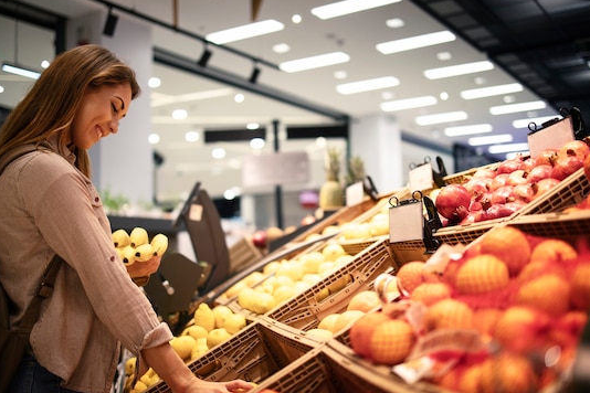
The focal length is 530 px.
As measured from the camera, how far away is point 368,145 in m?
13.2

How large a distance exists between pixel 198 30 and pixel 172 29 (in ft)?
1.48

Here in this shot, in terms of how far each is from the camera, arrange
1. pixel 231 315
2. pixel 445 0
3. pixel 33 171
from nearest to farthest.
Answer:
pixel 33 171 < pixel 231 315 < pixel 445 0

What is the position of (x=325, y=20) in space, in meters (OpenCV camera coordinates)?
(0.44, -2.55, 7.82)

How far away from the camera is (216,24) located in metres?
8.02

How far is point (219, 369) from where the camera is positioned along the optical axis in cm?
195

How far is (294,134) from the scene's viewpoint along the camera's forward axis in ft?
40.6

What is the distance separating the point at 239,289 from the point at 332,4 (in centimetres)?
544

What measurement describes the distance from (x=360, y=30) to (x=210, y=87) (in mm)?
3446

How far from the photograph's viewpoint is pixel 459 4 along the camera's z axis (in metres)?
6.77

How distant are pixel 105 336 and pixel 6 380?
0.24 metres

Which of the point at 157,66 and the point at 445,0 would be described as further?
the point at 157,66

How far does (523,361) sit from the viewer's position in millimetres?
694

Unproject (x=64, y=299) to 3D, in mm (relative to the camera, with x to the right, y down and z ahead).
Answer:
(-565, 254, 1301)

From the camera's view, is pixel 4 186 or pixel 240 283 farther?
pixel 240 283

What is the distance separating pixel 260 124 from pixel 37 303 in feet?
40.4

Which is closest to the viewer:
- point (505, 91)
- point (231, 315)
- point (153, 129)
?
point (231, 315)

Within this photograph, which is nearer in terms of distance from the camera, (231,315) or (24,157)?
(24,157)

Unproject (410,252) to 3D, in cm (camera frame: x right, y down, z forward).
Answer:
(42, 20, 193)

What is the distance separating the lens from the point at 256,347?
6.48ft

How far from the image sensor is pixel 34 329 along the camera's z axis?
4.17 ft

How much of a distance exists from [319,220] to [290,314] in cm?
221

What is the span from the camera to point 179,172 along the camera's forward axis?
61.1ft
